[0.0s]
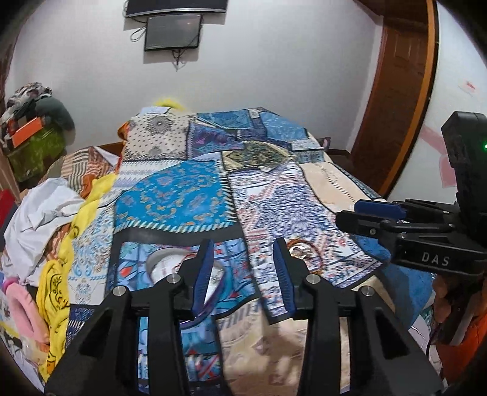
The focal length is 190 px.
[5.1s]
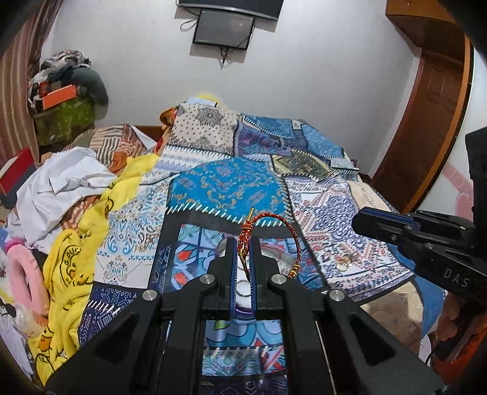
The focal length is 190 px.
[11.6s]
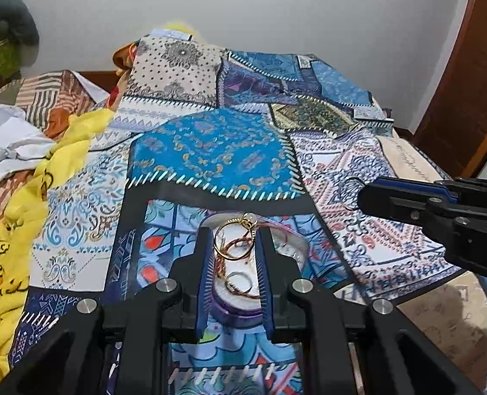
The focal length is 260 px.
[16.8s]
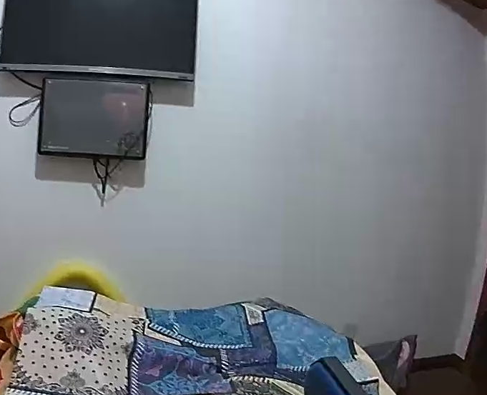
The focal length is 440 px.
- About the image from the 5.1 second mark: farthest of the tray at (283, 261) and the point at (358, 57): The point at (358, 57)
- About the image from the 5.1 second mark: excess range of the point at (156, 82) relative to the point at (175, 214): 88 centimetres
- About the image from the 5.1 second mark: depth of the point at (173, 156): 54 centimetres
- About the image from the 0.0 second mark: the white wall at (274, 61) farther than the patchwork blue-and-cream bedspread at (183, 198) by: 92 centimetres
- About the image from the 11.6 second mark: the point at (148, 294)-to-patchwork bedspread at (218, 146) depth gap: 28 centimetres
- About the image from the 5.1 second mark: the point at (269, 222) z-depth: 32 centimetres
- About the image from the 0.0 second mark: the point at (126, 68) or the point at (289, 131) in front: The point at (289, 131)
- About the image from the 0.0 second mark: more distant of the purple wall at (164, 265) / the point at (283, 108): The point at (283, 108)
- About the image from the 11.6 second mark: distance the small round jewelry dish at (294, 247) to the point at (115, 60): 76 centimetres
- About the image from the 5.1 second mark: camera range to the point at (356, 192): 42 centimetres
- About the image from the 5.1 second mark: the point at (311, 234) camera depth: 29 centimetres
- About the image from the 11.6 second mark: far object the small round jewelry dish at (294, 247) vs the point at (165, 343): The small round jewelry dish at (294, 247)
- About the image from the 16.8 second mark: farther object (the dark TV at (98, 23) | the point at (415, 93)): The point at (415, 93)
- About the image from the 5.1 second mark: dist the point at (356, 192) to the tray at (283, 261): 32 centimetres
